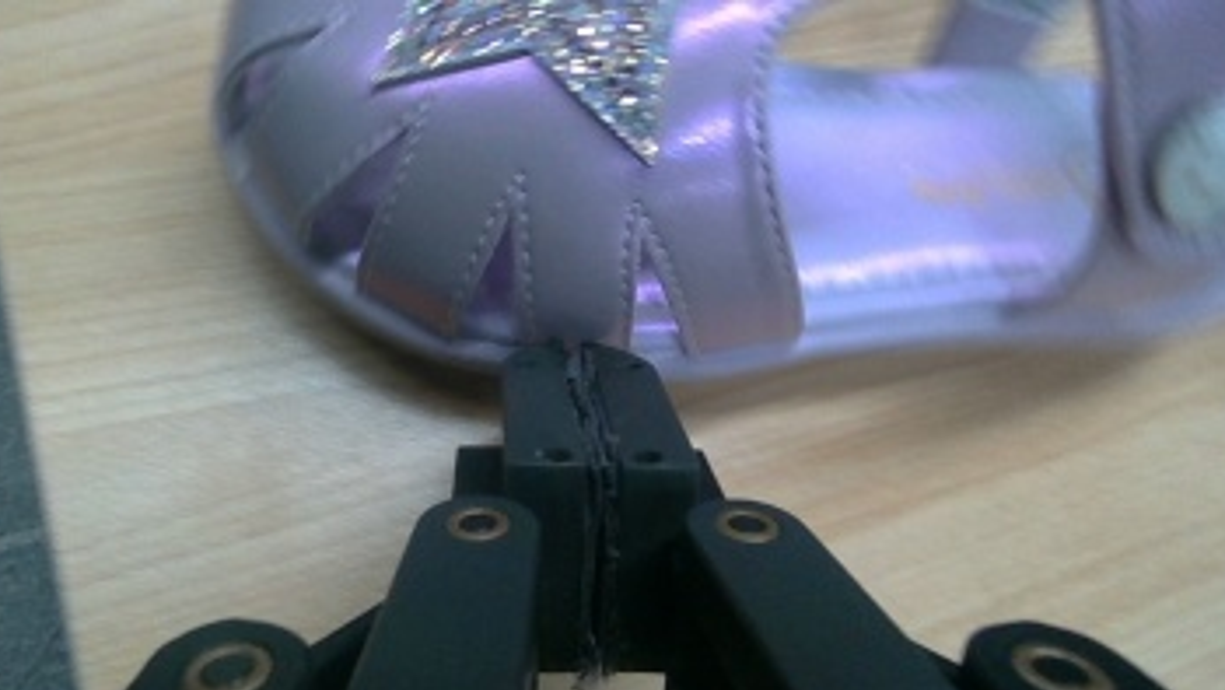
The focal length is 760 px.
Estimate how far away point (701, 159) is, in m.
0.104
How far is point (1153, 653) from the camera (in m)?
0.129
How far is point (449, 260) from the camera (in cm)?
10.6
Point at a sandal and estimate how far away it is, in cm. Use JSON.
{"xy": [533, 169], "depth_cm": 10.2}
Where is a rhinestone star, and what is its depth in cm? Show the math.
Position in the image: (596, 40)
Opposite edges: (390, 45), (660, 80)
Apparent span = √((660 - 390)² + (80 - 45)²) = 272 px
Physical span ≈ 3.6 cm
Distance = focal length × physical span / apparent span = 760 × 3.6 / 272 = 10.1 cm
